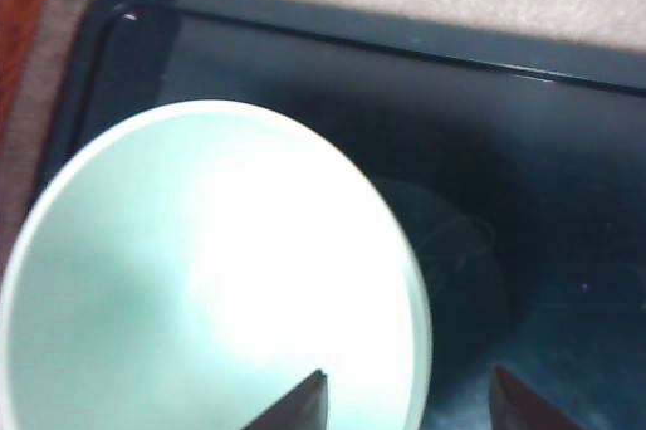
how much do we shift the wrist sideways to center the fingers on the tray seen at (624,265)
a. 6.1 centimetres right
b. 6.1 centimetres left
a
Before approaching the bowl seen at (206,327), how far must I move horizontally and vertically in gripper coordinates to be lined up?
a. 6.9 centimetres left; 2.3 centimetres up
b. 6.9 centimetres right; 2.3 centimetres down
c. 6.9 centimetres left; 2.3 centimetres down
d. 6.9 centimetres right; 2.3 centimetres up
c
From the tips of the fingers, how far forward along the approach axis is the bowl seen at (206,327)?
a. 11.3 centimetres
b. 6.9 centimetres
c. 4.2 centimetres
b
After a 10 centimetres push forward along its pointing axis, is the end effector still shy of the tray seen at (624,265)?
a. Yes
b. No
b
